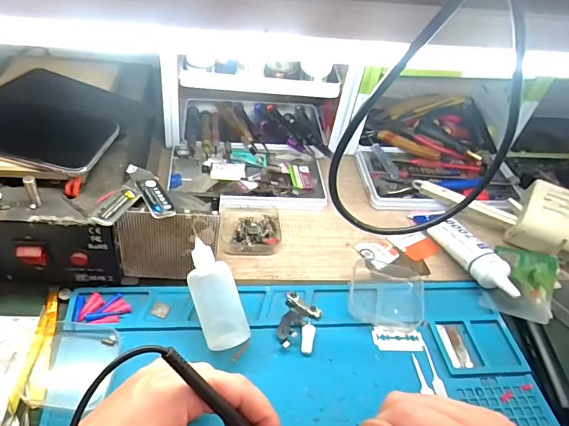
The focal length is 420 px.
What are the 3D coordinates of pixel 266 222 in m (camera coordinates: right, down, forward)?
(-0.019, 0.010, 0.433)

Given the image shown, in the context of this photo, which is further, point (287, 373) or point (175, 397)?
point (287, 373)

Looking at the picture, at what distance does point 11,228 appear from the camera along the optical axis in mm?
297

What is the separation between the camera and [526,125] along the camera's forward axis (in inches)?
21.69

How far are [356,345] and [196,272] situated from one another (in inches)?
5.82

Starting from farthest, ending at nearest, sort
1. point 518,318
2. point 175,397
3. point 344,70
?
point 344,70, point 518,318, point 175,397

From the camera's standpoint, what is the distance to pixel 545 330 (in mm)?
386

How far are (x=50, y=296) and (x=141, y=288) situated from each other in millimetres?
77

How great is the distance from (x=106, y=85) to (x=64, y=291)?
0.203m

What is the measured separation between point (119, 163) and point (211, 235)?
103 millimetres

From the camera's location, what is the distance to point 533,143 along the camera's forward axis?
0.603 metres

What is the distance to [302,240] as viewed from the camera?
0.443 m

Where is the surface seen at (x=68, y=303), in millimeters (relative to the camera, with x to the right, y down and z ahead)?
(-182, 77, 339)

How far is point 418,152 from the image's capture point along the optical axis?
21.25 inches

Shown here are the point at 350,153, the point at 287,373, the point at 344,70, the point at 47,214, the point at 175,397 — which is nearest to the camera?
the point at 175,397

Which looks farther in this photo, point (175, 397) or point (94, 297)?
point (94, 297)

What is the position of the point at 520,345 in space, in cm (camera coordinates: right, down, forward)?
(19.8, 11.2, 38.0)

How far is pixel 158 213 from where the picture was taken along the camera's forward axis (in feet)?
1.015

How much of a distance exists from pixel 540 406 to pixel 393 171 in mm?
272

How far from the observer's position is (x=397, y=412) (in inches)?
8.54

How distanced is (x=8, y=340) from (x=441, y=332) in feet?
1.177

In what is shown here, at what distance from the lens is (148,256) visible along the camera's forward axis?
0.350 metres
